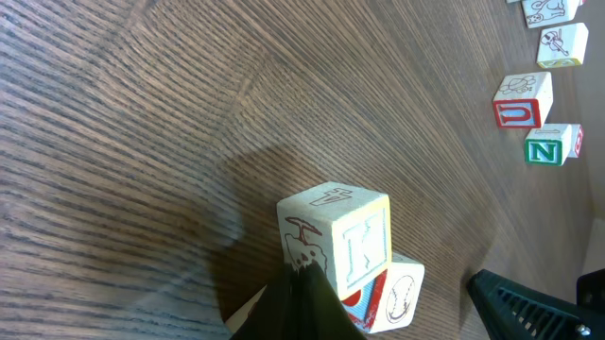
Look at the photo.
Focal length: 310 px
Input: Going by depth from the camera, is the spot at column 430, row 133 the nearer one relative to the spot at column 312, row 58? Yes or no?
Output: No
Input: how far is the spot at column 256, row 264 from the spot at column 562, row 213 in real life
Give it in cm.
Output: ~54.9 cm
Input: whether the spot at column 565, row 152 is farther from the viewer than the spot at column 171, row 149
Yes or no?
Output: Yes
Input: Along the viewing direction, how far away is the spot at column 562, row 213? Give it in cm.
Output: ~46.8 cm
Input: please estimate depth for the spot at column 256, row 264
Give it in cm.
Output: ~11.5 cm
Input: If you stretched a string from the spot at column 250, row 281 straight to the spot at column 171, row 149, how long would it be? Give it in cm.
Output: ~5.7 cm
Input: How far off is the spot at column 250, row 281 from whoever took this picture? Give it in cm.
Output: ~11.4 cm
